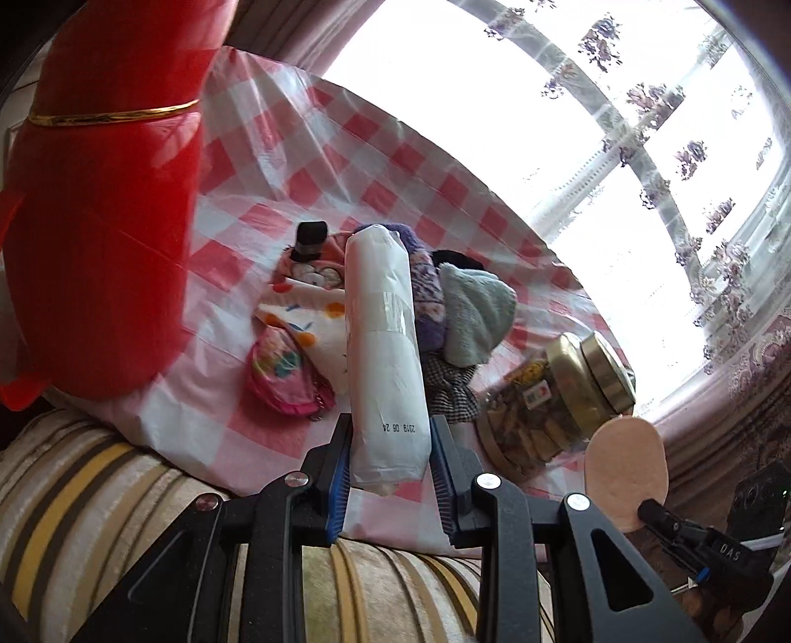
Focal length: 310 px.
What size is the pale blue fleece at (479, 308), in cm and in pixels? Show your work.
Real size ≈ 10.0 cm
Opposite edges: (477, 270), (483, 363)
Size in the image = √((483 - 477)² + (363 - 270)²) = 93 px
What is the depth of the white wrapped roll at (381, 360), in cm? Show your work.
Real size ≈ 2.8 cm
Opposite edges: (347, 361), (419, 359)
Size in the image = √((419 - 347)² + (361 - 359)²) = 72 px
Depth = focal length × real size / size in the image = 310 × 2.8 / 72 = 12.1 cm
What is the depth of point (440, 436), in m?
0.104
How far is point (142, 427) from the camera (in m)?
0.139
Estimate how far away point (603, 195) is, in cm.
60.2
